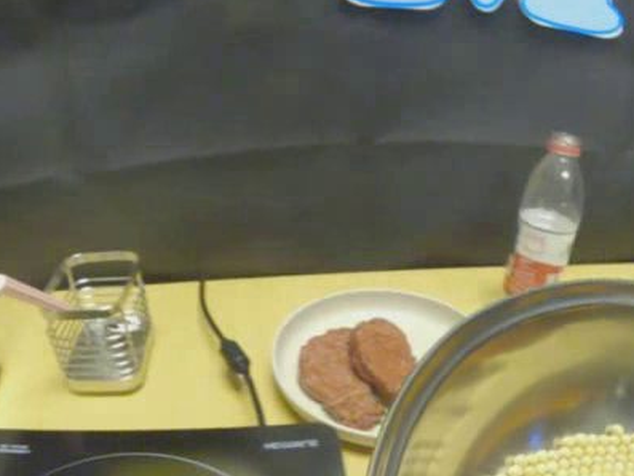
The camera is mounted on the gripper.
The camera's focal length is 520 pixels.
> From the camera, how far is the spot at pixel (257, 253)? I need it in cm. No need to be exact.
62 cm from the camera.
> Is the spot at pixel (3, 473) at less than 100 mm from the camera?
no
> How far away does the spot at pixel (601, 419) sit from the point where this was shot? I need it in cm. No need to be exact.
About 21 cm.
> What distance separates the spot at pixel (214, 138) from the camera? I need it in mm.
Approximately 543 mm.
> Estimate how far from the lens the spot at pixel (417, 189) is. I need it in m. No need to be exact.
Maybe 0.61 m.
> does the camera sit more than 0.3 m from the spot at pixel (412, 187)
yes
